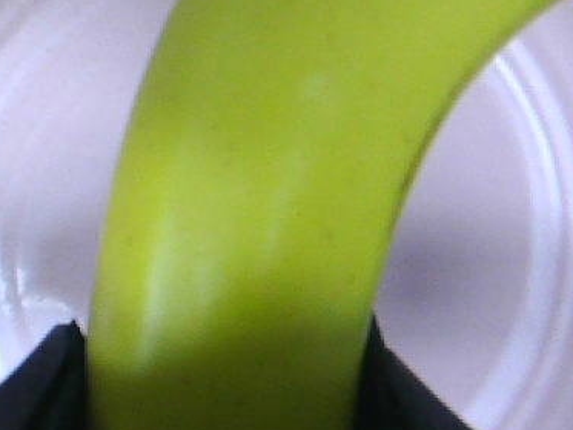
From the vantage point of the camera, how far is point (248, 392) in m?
0.095

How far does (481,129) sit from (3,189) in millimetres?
116

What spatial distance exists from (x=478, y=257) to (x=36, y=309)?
110mm

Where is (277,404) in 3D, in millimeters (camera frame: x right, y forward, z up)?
(-1, 97, -24)

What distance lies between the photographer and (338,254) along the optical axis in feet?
0.317

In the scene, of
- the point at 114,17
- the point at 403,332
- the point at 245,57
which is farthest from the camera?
the point at 403,332

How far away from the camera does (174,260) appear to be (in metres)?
0.092

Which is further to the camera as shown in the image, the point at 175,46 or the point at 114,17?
the point at 114,17

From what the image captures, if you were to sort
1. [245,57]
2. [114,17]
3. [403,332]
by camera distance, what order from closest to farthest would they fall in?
1. [245,57]
2. [114,17]
3. [403,332]

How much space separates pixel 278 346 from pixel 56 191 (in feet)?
0.327

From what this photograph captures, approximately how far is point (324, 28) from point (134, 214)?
3.3 centimetres

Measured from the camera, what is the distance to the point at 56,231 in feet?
0.580

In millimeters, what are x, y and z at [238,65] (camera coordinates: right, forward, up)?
(-6, 92, 18)

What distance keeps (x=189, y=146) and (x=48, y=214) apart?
95 millimetres

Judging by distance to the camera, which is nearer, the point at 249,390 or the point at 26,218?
the point at 249,390

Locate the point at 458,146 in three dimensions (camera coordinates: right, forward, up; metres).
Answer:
(0.042, 0.189, 0.017)

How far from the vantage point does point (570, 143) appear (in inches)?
7.32

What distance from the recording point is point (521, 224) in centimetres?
19.2

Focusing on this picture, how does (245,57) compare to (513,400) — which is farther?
(513,400)

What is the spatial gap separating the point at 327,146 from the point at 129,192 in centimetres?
2.6

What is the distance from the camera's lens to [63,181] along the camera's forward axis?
176mm

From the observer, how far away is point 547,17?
0.579ft

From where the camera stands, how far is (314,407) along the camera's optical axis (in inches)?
3.94
